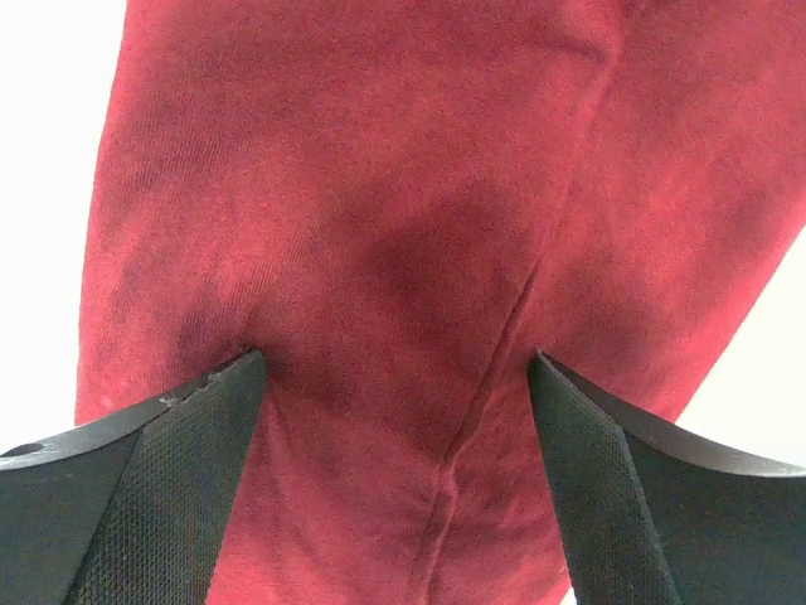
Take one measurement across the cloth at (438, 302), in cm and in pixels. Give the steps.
Real size ≈ 19.2 cm
Edge pixels: (82, 302), (752, 302)
Size in the image = 752 - 82 = 670 px
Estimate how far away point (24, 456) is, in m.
0.072
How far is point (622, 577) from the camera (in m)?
0.083
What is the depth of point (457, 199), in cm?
13.1
